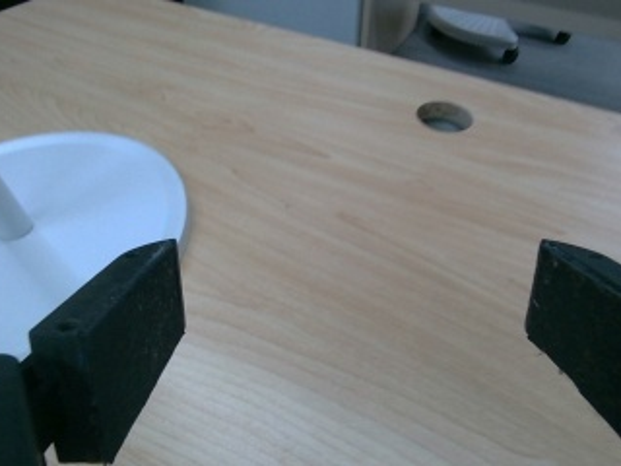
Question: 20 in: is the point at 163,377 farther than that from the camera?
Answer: No

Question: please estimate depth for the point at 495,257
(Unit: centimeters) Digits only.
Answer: 25.9

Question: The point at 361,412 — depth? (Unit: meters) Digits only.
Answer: 0.197

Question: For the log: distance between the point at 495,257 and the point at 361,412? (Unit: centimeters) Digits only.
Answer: 13.0

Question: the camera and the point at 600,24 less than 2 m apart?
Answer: Yes

